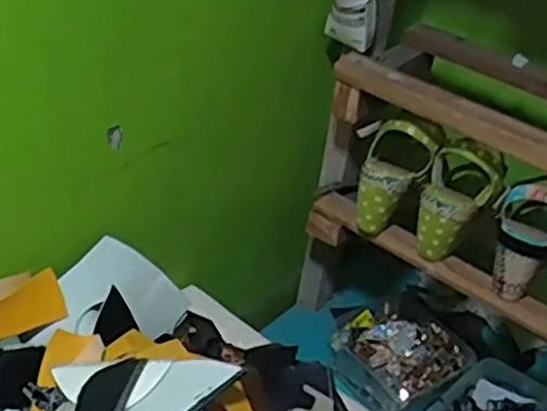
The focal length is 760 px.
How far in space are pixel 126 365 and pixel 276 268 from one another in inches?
20.07

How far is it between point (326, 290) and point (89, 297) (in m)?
0.503

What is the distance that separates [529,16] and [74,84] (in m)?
0.704

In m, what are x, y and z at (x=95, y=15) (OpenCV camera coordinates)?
(-0.156, -0.167, 0.667)

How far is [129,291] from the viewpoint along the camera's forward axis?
801 millimetres

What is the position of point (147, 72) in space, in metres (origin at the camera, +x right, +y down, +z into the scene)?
(-0.124, -0.132, 0.750)

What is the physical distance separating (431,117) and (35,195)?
426 mm

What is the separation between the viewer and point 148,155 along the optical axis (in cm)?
80.7

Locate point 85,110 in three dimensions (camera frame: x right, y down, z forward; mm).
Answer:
(-176, -89, 704)

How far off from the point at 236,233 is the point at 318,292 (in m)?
0.202

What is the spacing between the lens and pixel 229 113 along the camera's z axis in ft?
2.979

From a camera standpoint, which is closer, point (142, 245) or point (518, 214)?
point (142, 245)

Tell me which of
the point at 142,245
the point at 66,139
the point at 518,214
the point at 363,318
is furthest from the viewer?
the point at 363,318

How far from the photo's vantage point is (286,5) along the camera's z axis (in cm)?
87.1

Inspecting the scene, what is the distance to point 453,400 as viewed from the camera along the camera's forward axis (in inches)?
39.74

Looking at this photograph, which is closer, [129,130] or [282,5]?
[129,130]

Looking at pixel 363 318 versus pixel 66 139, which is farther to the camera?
pixel 363 318

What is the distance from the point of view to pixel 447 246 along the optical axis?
2.931 ft

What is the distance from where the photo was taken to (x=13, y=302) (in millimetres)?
700

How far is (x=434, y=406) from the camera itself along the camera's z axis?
3.280 ft

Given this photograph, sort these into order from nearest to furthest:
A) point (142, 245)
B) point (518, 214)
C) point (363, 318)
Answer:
point (142, 245) → point (518, 214) → point (363, 318)

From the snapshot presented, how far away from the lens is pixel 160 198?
0.863 metres

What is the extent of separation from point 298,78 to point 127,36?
0.328 meters
